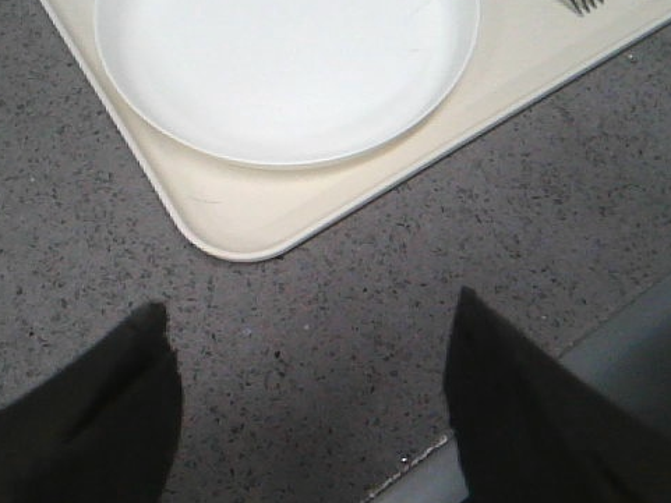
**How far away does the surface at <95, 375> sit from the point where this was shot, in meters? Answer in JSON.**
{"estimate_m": 0.090}

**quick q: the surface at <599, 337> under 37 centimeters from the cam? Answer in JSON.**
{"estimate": true}

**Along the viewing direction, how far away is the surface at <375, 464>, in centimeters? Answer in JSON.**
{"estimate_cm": 26.3}

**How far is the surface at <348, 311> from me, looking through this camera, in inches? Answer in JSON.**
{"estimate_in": 11.2}

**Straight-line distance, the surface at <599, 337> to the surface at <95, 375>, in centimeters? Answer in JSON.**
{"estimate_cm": 23.4}

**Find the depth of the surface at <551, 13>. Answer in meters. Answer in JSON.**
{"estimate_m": 0.343}

